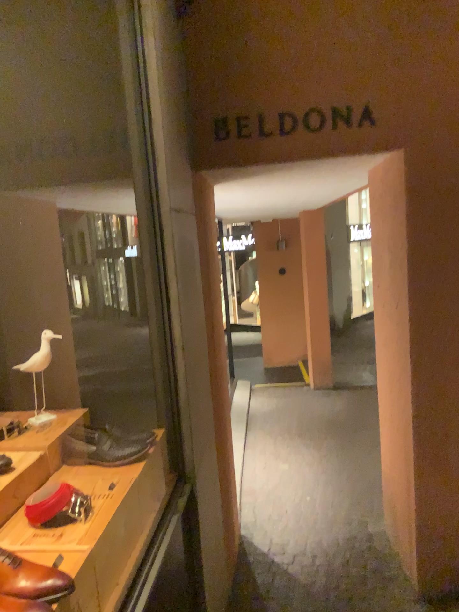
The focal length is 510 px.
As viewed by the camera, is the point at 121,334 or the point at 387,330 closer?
the point at 121,334

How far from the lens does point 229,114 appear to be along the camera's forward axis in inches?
87.8

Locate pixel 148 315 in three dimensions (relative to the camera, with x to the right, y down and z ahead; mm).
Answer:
(-288, 58, 1822)

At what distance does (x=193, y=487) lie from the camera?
1976mm

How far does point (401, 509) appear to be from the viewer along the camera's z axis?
2680 millimetres

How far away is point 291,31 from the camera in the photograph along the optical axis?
2.17 m

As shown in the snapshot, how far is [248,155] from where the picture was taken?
2.27 meters

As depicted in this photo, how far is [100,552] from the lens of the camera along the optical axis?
1251mm

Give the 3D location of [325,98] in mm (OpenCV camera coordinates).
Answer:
(418, -870, 2199)

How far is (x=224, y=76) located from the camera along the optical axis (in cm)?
221

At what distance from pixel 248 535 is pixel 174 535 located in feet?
4.99

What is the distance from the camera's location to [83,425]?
176 centimetres

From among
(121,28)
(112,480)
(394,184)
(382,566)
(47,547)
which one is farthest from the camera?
(382,566)

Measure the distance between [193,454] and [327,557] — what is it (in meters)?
1.35

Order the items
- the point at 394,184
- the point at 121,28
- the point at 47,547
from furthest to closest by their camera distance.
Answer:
the point at 394,184, the point at 121,28, the point at 47,547

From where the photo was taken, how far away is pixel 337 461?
4.29 m

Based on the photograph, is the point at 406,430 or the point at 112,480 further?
the point at 406,430

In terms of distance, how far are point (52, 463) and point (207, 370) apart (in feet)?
2.76

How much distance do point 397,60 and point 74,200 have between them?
148 centimetres

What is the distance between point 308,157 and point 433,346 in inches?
39.4

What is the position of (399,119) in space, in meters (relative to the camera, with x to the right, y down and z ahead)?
(0.74, -0.77, 2.19)

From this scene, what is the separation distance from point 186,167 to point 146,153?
1.45ft
